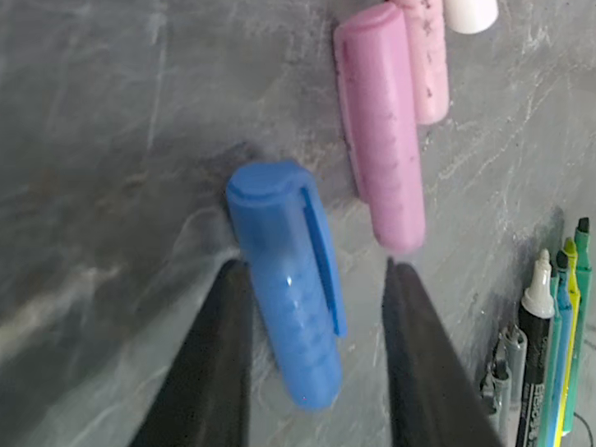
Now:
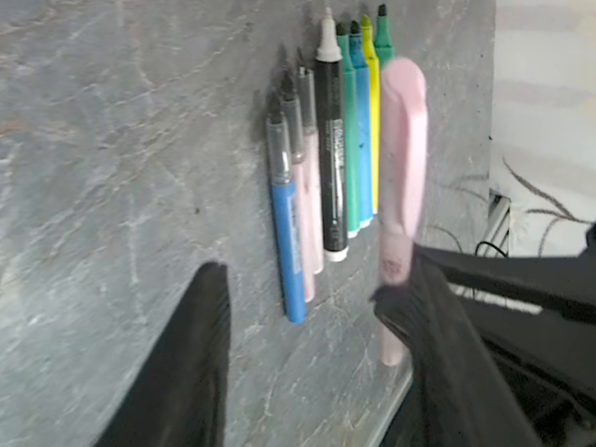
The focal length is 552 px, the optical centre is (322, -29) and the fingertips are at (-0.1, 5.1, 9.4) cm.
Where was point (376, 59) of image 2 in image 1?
[577, 289]
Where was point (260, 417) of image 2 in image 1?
out of view
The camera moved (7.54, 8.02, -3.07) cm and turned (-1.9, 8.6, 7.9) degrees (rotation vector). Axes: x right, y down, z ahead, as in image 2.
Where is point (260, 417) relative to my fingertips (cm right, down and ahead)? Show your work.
Match in image 1: out of view, so can't triangulate
Estimated depth ≈ 27.9 cm
Right of the camera ≈ -3.2 cm
Down from the camera ≈ 21.2 cm
Offset = (right, down, depth) − fingertips = (-3.2, 21.2, 27.9) − (-0.1, 5.1, 9.4) = (-3.1, 16.1, 18.5) cm
If I closed now, would that point be between the fingertips? no
